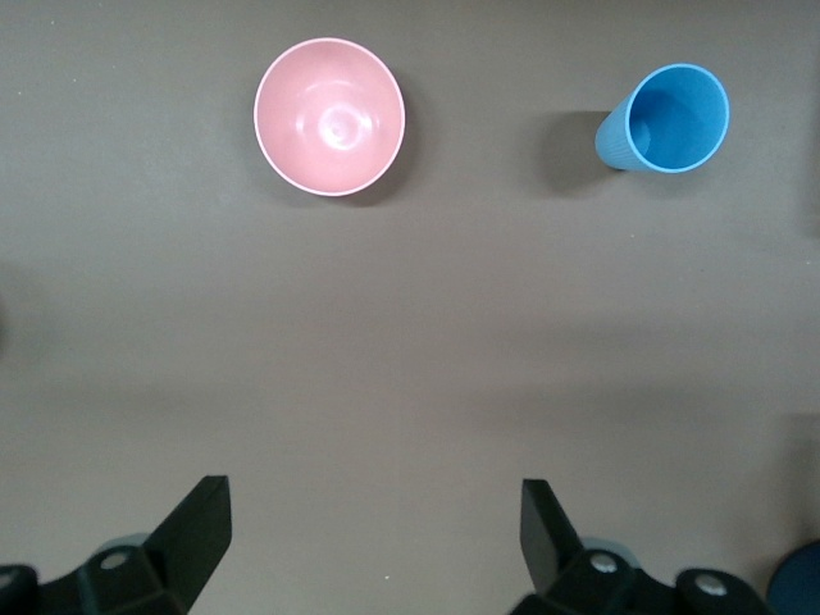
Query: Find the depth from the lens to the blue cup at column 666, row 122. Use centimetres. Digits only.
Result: 46
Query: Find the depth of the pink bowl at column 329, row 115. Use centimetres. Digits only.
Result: 48
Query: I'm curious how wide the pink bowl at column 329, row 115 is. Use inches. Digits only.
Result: 5
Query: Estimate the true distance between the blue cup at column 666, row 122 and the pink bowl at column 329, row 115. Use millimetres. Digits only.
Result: 319
